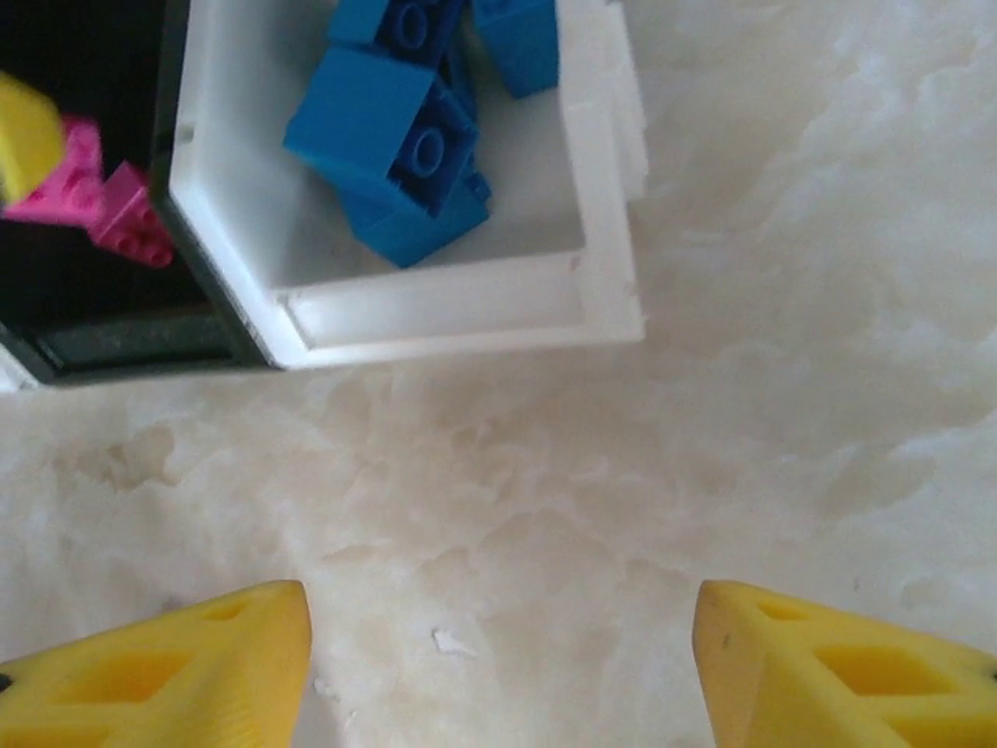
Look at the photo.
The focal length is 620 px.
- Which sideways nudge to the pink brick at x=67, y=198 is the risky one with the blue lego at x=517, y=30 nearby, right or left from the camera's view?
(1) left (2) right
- (2)
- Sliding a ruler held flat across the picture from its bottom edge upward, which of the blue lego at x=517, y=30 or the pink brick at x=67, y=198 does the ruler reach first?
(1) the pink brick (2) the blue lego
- (1)
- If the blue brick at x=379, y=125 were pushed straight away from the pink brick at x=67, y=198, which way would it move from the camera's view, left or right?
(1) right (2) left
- (1)
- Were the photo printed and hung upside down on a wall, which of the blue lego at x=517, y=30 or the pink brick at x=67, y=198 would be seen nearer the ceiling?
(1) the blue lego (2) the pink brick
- (2)
